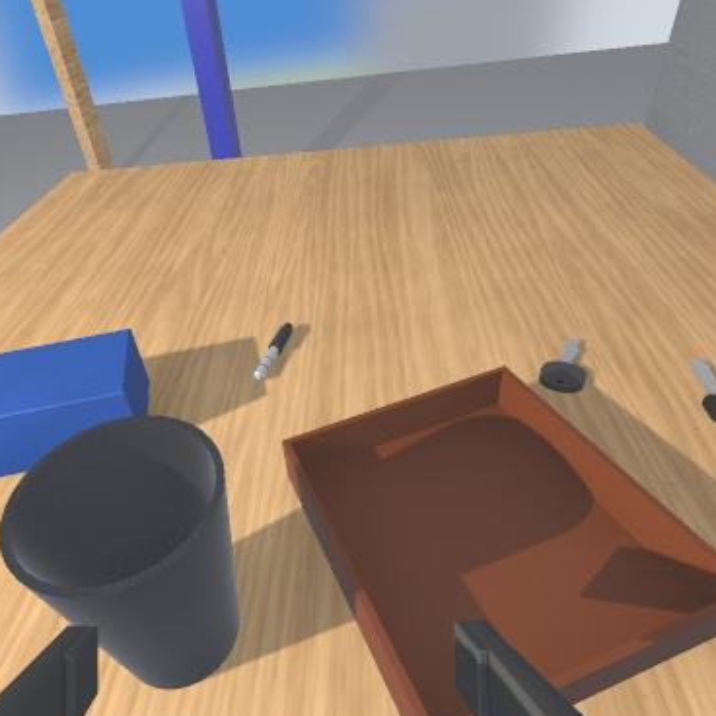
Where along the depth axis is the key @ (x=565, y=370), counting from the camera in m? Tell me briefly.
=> It's 0.336 m away.
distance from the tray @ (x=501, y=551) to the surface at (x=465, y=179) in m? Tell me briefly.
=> Around 0.438 m.
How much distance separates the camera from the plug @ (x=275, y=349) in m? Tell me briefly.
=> Estimated at 0.357 m.
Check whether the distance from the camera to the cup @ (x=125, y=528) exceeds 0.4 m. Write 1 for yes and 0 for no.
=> 0
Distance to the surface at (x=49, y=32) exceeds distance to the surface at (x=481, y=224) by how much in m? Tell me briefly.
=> Around 1.724 m, I think.
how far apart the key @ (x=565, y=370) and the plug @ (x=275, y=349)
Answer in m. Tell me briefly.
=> Straight line: 0.175 m.
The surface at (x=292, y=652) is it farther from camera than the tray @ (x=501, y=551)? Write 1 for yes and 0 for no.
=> 0
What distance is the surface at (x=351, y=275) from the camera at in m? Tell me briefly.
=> 0.445 m, roughly.
